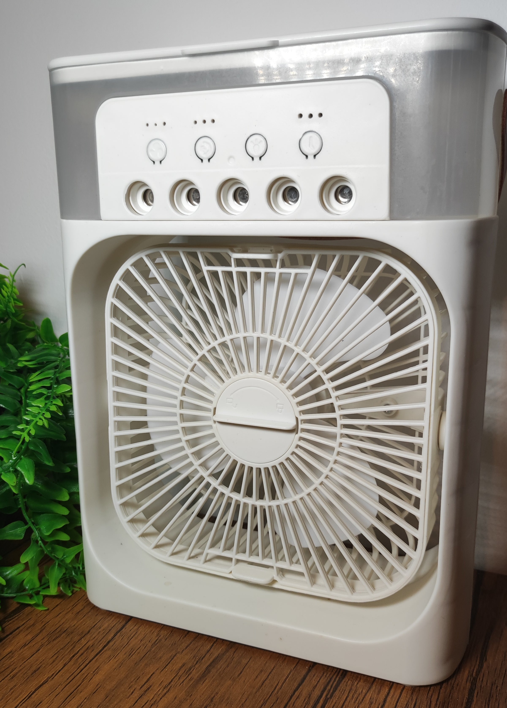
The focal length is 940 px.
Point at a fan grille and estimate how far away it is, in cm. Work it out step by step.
Position in the image: (276, 464)
Opposite edges: (160, 249), (397, 589)
Apparent span = √((397 - 160)² + (589 - 249)²) = 414 px
Actual span ≈ 16.8 cm
Distance from the camera = focal length × actual span / apparent span = 940 × 16.8 / 414 = 38.1 cm
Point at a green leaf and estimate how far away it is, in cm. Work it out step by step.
Position in the image: (44, 505)
Opposite edges: (26, 499), (68, 512)
Apparent span = √((68 - 26)² + (512 - 499)²) = 44 px
Actual span ≈ 2.0 cm
Distance from the camera = focal length × actual span / apparent span = 940 × 2.0 / 44 = 42.7 cm
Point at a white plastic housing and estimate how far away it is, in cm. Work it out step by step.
Position in the image: (257, 608)
Opposite edges: (179, 222), (394, 679)
Apparent span = √((394 - 179)² + (679 - 222)²) = 505 px
Actual span ≈ 20.3 cm
Distance from the camera = focal length × actual span / apparent span = 940 × 20.3 / 505 = 37.8 cm
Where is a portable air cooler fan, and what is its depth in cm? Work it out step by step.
Position in the image: (287, 332)
Opposite edges: (282, 40), (297, 654)
Apparent span = √((297 - 282)² + (654 - 40)²) = 614 px
Actual span ≈ 24.0 cm
Distance from the camera = focal length × actual span / apparent span = 940 × 24.0 / 614 = 36.7 cm
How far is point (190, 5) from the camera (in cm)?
44.1
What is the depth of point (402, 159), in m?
0.323
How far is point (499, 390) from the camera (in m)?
0.422
